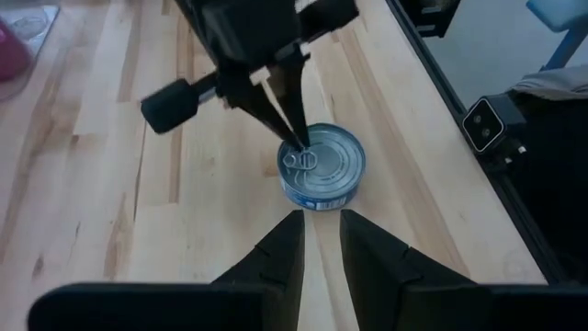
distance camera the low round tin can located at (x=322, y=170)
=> 284 mm
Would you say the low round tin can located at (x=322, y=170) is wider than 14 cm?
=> No
